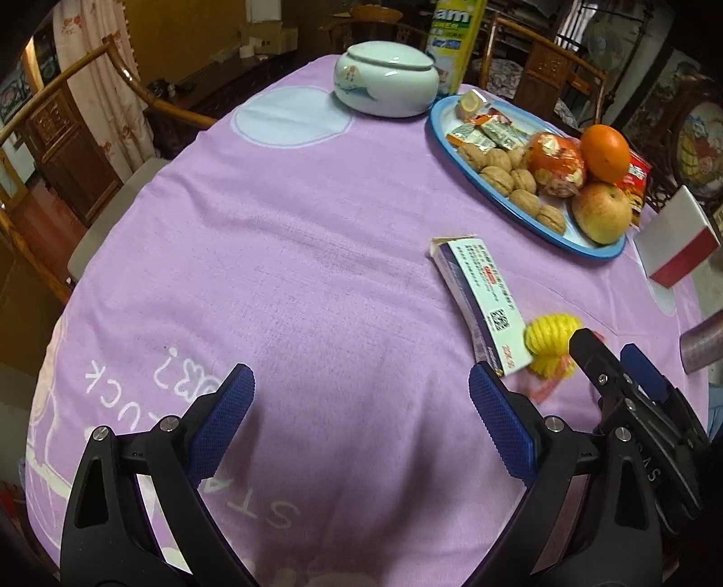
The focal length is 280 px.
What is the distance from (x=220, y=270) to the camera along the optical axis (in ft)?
0.614

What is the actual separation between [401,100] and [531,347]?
0.295 metres

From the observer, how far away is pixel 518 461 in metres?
0.063

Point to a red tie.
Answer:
(561, 371)

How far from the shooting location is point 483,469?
142 mm

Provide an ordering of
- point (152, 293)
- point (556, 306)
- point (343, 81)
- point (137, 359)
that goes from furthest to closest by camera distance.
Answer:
point (343, 81) > point (556, 306) > point (152, 293) > point (137, 359)

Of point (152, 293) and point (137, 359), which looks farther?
point (152, 293)

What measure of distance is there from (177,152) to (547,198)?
91.9 centimetres

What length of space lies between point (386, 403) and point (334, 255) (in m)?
0.110

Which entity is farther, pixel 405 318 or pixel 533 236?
pixel 533 236

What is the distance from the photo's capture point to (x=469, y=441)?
151mm

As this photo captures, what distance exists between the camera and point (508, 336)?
0.540 ft

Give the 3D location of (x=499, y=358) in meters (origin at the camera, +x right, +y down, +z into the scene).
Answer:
(0.087, 0.044, 0.158)

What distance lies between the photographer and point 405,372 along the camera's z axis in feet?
0.557

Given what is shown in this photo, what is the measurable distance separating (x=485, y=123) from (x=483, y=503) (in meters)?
0.394

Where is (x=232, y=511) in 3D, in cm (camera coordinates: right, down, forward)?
(-8.0, 13.7, 11.6)

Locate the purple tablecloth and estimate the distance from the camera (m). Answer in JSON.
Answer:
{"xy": [294, 253], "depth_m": 0.200}

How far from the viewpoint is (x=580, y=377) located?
0.571 feet

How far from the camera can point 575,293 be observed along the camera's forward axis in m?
0.213
